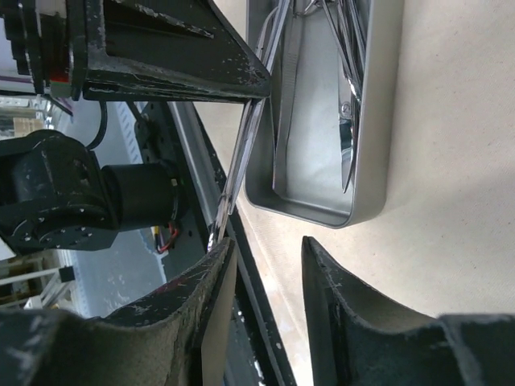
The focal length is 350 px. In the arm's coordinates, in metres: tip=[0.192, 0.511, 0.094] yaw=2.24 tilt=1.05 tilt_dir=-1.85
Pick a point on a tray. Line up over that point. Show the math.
Tray: at (311, 200)
Going straight down, the gripper lands at: (333, 229)
Offset right in the image ≈ -0.036 m
Offset up in the image ≈ 0.011 m
Image right, in the arm's axes = (cos(yaw), sin(yaw)) = (cos(2.24), sin(2.24)) = (-0.620, 0.784)
Image up, in the arm's axes = (-sin(yaw), cos(yaw)) = (-0.784, -0.620)
Move = offset right × image right + offset up × image up = -0.036 × (-0.620, 0.784) + 0.011 × (-0.784, -0.620) = (0.014, -0.035) m
Target = tip + move = (0.192, 0.511) + (0.014, -0.035) = (0.206, 0.476) m
Length of the move = √(0.014² + (-0.035)²) = 0.038 m
Lined up before moving (within 0.02 m)? 0.038 ≥ 0.02, so no
